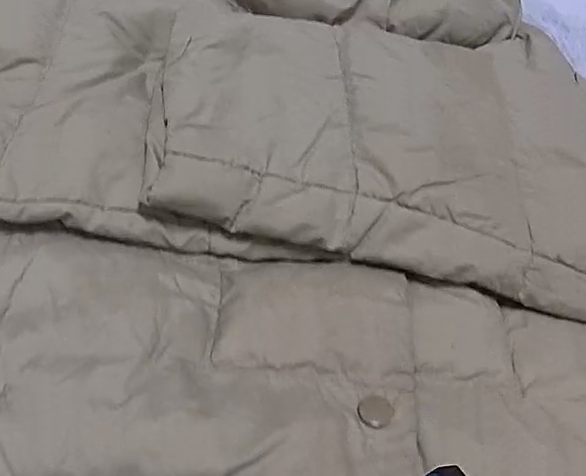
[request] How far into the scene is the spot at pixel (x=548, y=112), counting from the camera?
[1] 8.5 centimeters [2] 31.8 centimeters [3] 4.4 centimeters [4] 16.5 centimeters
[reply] [2] 31.8 centimeters
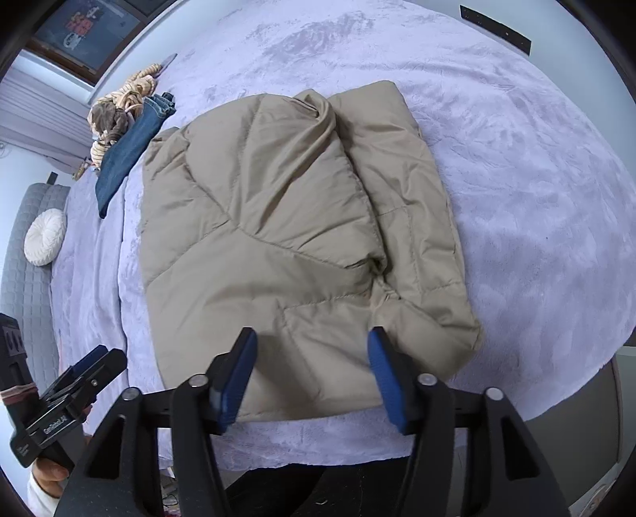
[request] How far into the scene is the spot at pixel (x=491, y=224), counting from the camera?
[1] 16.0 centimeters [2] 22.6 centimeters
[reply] [1] 16.0 centimeters
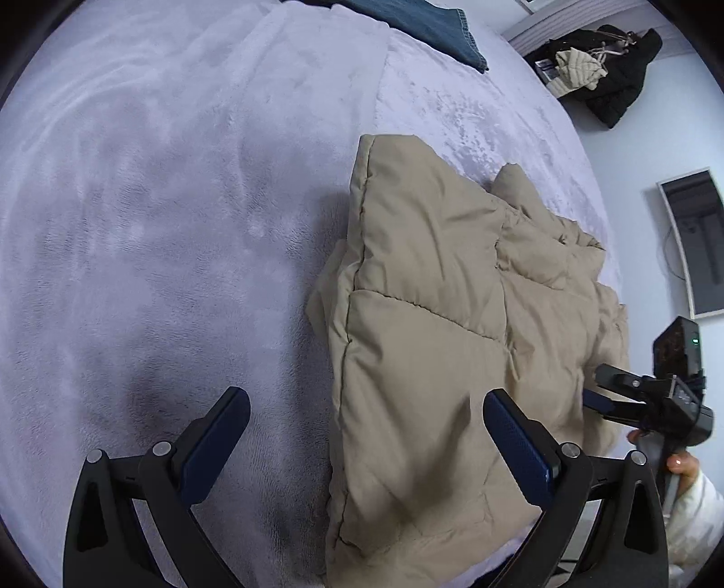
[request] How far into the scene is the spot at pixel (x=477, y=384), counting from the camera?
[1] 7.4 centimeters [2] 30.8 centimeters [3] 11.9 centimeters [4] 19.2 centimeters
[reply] [3] 11.9 centimeters
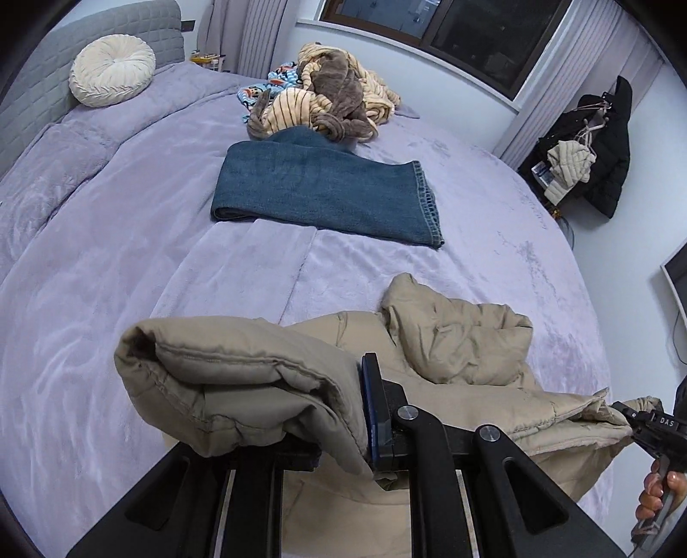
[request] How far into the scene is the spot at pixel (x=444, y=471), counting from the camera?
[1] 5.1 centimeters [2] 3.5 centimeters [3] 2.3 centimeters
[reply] [1] 5.1 centimeters
